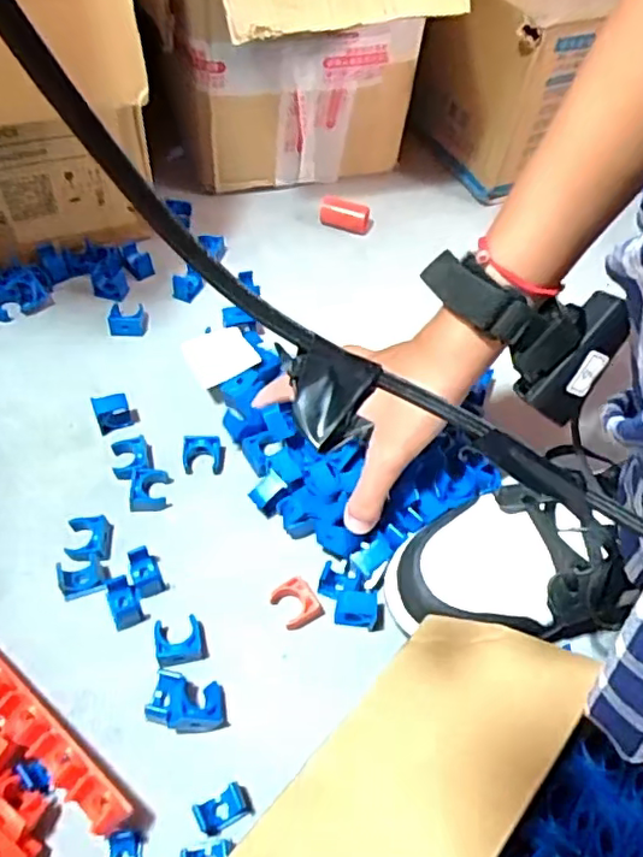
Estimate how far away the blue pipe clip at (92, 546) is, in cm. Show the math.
Endpoints: (65, 549), (111, 549)
True span ~ 2.9 cm
Span in the image = 111 - 65 = 46 px
Focal length ~ 680 px
Depth = focal length * true span / span in the image = 680 * 2.9 / 46 = 42.9 cm
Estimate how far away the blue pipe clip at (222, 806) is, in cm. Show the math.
Endpoints: (197, 825), (248, 795)
True span ~ 3.0 cm
Span in the image = sqrt((248 - 197)**2 + (825 - 795)**2) = 59 px
Depth = focal length * true span / span in the image = 680 * 3.0 / 59 = 34.6 cm
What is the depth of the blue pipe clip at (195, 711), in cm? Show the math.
Endpoints: (169, 717), (227, 717)
True span ~ 3.2 cm
Span in the image = 227 - 169 = 58 px
Depth = focal length * true span / span in the image = 680 * 3.2 / 58 = 37.5 cm
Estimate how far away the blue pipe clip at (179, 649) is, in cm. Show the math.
Endpoints: (154, 646), (205, 636)
True span ~ 3.0 cm
Span in the image = sqrt((205 - 154)**2 + (646 - 636)**2) = 52 px
Depth = focal length * true span / span in the image = 680 * 3.0 / 52 = 39.2 cm
